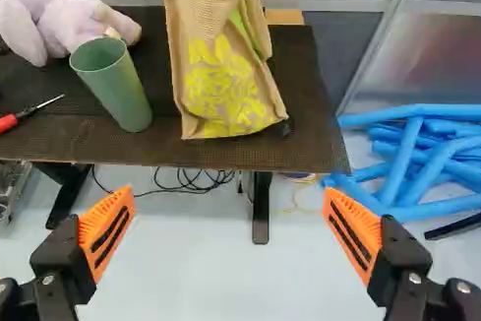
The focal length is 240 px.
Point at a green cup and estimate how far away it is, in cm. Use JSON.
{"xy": [111, 86], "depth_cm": 38.0}
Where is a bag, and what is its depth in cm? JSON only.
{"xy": [226, 70], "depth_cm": 30.2}
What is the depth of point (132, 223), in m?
1.012
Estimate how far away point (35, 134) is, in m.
0.491
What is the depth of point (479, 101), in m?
1.065
